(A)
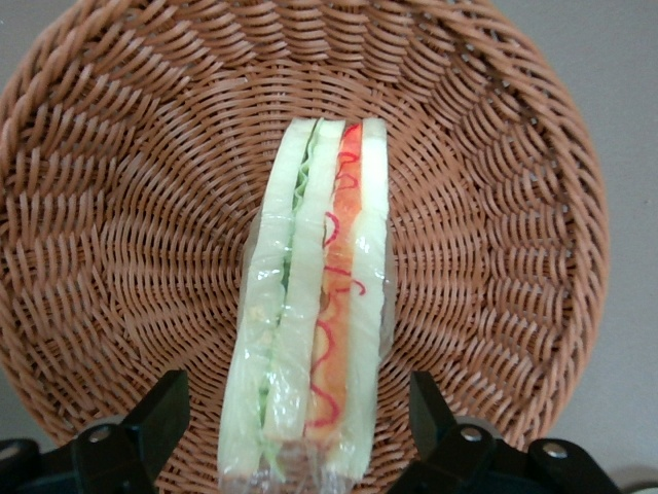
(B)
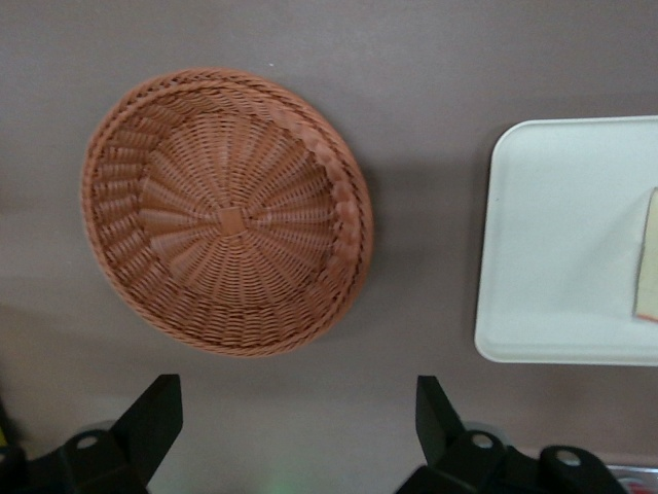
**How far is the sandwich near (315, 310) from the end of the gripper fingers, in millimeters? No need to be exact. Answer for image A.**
About 43 mm

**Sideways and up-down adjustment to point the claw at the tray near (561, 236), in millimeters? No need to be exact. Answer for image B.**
250 mm to the right, 26 mm up

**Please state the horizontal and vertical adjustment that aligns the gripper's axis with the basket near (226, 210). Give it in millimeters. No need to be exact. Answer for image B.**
99 mm to the left, 52 mm up

